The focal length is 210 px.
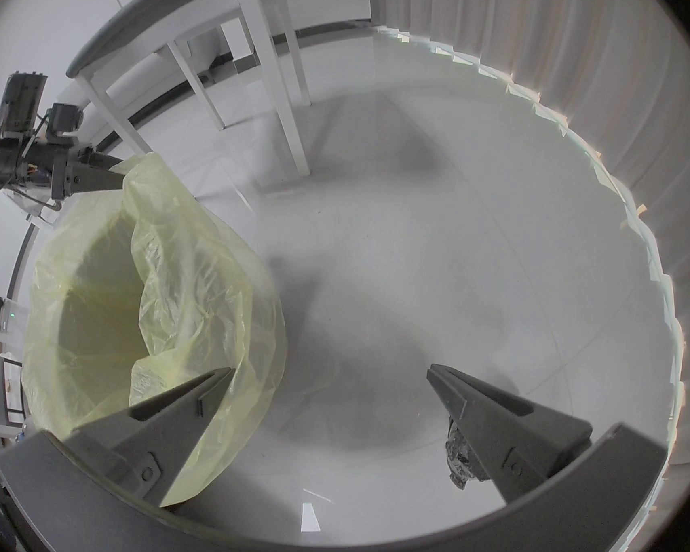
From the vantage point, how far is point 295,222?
1.288 feet

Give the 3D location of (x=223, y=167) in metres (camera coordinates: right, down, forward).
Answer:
(-0.345, -0.310, 0.494)

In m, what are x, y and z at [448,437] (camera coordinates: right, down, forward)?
(0.152, 0.232, 0.244)

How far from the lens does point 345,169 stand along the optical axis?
17.04 inches

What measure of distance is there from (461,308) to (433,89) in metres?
0.783

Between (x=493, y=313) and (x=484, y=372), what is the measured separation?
0.094 meters

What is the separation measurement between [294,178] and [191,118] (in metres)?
0.878

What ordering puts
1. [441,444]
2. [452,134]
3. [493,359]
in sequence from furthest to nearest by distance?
[452,134]
[493,359]
[441,444]

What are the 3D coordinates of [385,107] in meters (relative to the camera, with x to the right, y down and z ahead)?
(0.133, -0.513, 0.526)

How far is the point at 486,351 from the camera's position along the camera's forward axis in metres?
0.281

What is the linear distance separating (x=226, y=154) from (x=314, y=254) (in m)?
0.472

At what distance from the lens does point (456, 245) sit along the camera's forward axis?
0.345 meters

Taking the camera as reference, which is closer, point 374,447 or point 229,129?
point 374,447

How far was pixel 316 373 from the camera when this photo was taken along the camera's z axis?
29.5 centimetres

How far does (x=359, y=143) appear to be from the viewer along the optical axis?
464 mm

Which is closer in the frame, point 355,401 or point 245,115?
point 355,401

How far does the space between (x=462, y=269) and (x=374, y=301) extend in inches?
6.34

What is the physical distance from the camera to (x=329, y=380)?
29.1cm

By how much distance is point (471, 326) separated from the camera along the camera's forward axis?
29.7 centimetres

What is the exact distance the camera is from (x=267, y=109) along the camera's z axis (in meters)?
0.597

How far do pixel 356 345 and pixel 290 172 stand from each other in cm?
40.1

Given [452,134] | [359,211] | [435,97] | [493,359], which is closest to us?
[493,359]

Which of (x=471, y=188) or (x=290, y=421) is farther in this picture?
(x=471, y=188)
